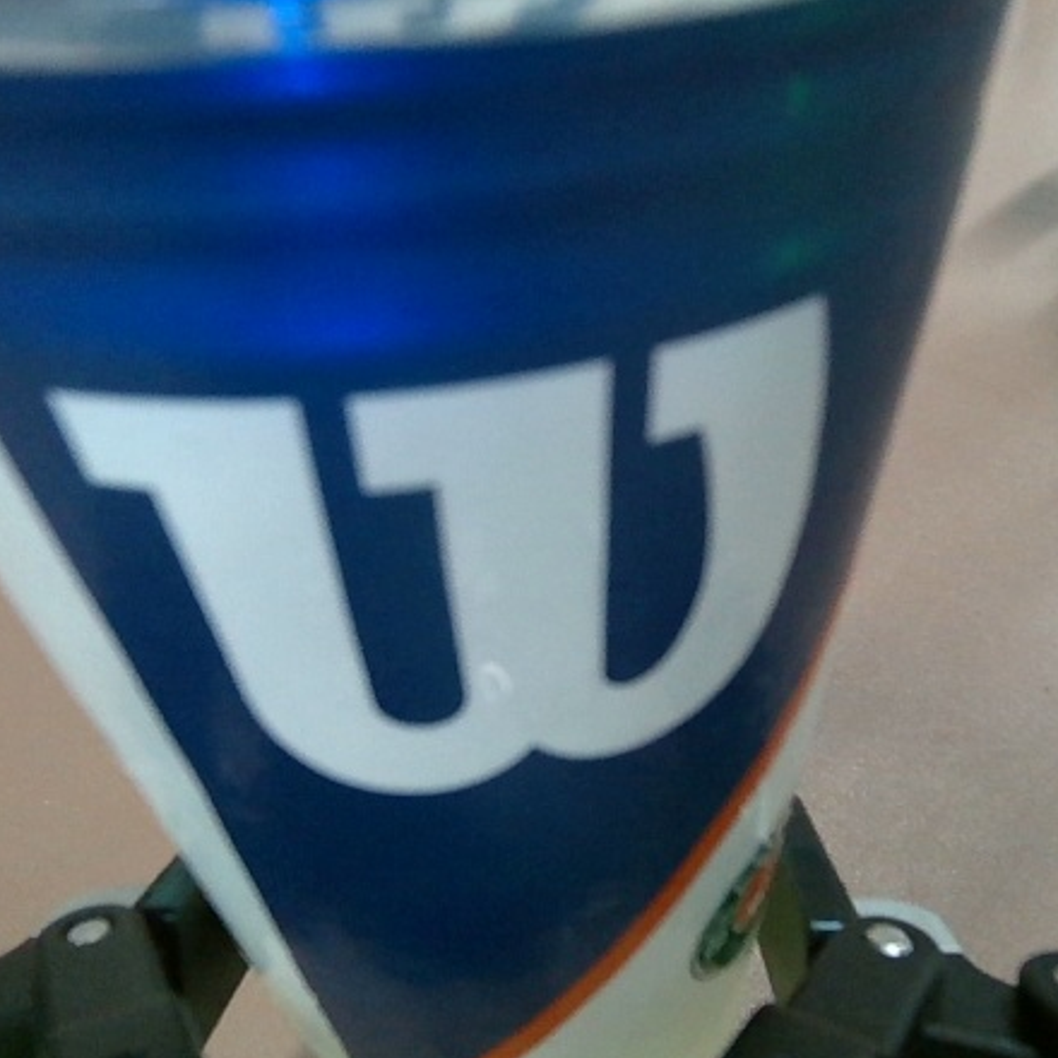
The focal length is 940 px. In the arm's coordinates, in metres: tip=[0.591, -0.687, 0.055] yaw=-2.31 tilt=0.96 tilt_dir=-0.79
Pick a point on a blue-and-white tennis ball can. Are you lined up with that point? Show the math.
Blue-and-white tennis ball can: at (383, 323)
Going straight down, the gripper lands at: (516, 860)
Error right in the picture ≈ -0.010 m
Error up in the picture ≈ -0.024 m, after correcting for the viewing angle (in raw pixels, the point is above the landing spot)
Picture right, in the arm's axes = (cos(yaw), sin(yaw)) = (cos(-2.31), sin(-2.31)) = (-0.674, -0.739)
Picture up, in the arm's axes = (-sin(yaw), cos(yaw)) = (0.739, -0.674)
Move = error right × picture right + error up × picture up = -0.010 × (-0.674, -0.739) + (-0.024) × (0.739, -0.674) = (-0.011, 0.024) m
Target = tip + move = (0.591, -0.687) + (-0.011, 0.024) = (0.580, -0.663) m
Length of the move = √((-0.011)² + 0.024²) = 0.026 m
Lined up (within 0.02 m)? 0.026 ≥ 0.02, so no
